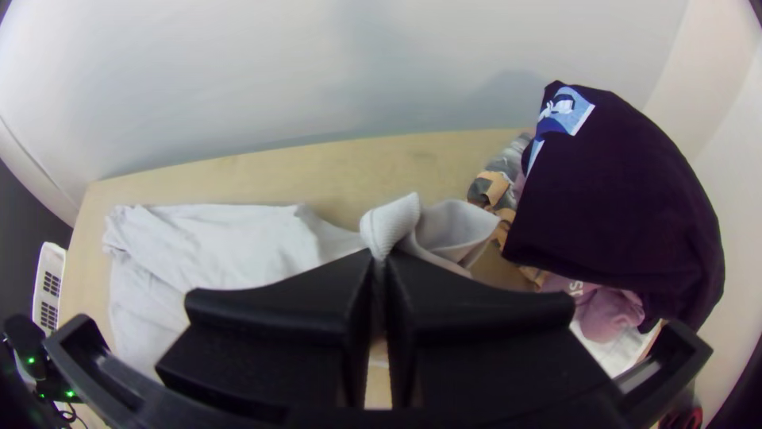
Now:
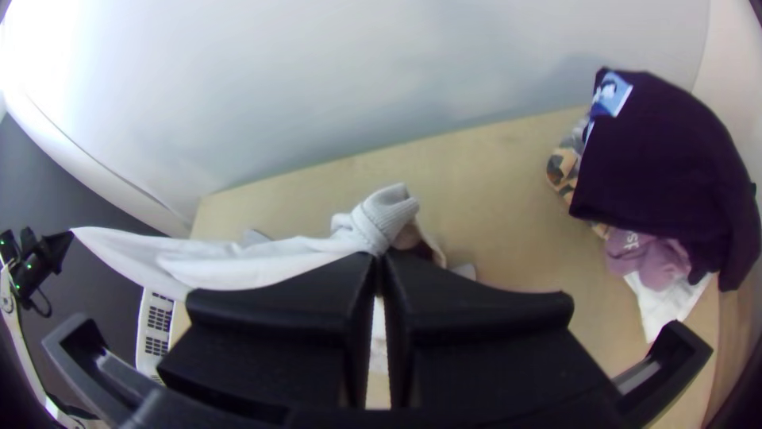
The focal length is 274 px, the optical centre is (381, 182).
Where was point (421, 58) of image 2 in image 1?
[333, 46]
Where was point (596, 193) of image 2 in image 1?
[539, 229]
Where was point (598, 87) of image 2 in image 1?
[548, 102]
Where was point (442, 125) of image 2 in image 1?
[344, 130]
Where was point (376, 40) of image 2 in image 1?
[285, 16]
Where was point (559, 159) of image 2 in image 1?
[486, 183]
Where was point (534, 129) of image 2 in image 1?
[453, 147]
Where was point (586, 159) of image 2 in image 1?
[531, 185]
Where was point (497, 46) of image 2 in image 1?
[425, 46]
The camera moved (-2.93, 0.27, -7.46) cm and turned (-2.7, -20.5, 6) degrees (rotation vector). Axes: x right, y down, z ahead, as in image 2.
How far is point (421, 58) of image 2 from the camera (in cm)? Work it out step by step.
Match in image 1: (333, 46)
Lens distortion: too large to triangulate
Depth ≈ 39.1 cm
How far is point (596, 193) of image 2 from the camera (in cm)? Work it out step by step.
Match in image 1: (539, 229)
Lens distortion: too large to triangulate
Depth ≈ 18.3 cm
